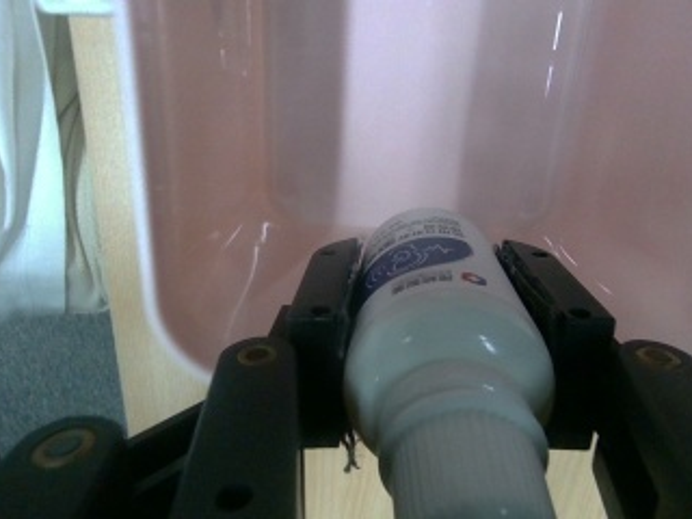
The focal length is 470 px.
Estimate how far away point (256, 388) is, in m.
0.064
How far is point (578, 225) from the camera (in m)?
0.230
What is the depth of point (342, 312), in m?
0.078
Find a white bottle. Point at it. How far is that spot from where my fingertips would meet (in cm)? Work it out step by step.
Where the fingertips would meet: at (419, 286), depth: about 11.2 cm
White bottle: at (448, 368), depth: about 6.6 cm
Forward = object depth - fingertip depth = 6.6 - 11.2 = -4.6 cm
Right of the fingertips: about 0.1 cm
Down from the fingertips: about 0.9 cm
Distance = sqrt(forward^2 + right^2 + down^2) = sqrt((-4.6)^2 + 0.1^2 + 0.9^2) = 4.7 cm
